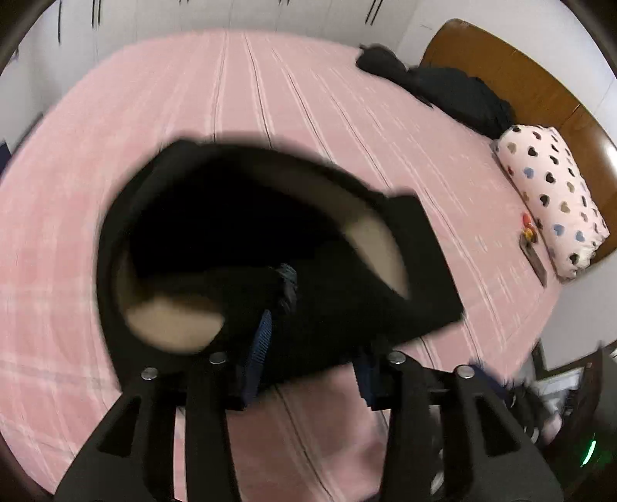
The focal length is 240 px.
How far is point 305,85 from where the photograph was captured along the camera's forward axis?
1.355ft

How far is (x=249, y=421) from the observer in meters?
0.132

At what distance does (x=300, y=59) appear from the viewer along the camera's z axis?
542 millimetres

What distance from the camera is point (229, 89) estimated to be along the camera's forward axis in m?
0.342

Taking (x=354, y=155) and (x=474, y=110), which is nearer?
(x=354, y=155)

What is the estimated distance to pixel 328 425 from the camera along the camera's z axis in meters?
0.139

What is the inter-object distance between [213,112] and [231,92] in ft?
0.267

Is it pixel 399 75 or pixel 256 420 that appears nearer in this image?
pixel 256 420

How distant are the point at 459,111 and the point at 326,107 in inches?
24.56

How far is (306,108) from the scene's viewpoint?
34.8cm

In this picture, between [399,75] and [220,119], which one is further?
[399,75]

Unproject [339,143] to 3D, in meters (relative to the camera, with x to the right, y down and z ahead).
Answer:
(0.044, -0.155, 0.308)

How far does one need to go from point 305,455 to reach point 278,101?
46.3cm

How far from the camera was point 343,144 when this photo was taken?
310mm

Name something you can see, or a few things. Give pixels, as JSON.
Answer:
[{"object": "wooden headboard", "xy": [521, 73]}, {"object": "heart-print pillow", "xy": [552, 193]}, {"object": "pants", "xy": [347, 294]}]

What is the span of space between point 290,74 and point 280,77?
0.042 meters

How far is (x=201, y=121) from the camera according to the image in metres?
0.280

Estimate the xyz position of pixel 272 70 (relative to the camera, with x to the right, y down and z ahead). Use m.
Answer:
(-0.085, -0.430, 0.432)
